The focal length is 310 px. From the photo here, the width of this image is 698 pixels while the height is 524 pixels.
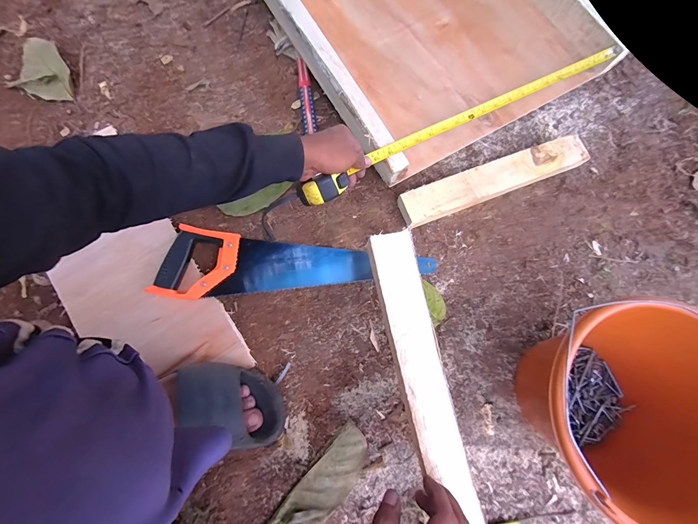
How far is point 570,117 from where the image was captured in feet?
2.013

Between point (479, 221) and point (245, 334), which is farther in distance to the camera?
point (479, 221)

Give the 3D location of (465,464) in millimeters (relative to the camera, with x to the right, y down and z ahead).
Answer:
(126, 220, 336)

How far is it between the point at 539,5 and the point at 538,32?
0.060 meters

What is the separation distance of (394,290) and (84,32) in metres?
0.846

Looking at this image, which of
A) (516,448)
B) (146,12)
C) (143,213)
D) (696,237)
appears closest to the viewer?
(143,213)

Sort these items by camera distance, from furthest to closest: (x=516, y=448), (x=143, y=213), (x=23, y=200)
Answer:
1. (x=516, y=448)
2. (x=143, y=213)
3. (x=23, y=200)

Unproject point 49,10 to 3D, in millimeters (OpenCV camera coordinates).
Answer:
(-656, -549, 677)

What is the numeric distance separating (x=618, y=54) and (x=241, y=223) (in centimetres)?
72.5

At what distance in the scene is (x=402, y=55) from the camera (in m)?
0.587

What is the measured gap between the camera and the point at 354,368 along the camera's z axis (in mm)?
495

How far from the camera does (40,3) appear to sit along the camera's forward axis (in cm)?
68.7

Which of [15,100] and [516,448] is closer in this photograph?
[516,448]

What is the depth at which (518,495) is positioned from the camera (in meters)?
0.464

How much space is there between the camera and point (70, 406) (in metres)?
0.116

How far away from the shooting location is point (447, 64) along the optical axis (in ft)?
1.905

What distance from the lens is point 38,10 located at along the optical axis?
2.253ft

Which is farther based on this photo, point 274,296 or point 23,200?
point 274,296

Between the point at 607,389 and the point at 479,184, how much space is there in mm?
376

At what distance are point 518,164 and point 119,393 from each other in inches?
24.32

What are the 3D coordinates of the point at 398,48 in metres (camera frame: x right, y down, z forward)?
(0.095, -0.407, 0.589)

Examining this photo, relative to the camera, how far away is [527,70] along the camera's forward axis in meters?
0.578

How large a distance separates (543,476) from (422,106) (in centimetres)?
63.7
